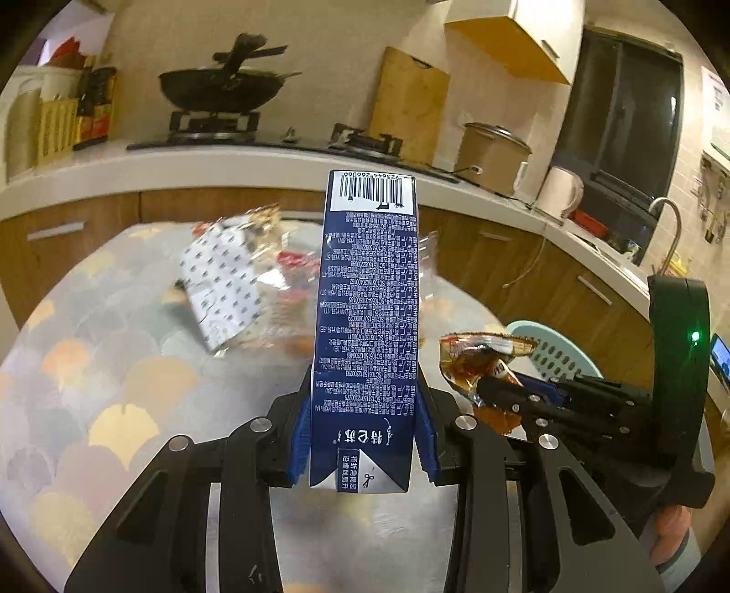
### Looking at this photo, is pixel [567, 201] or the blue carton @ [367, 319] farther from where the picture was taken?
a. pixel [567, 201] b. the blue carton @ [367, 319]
a

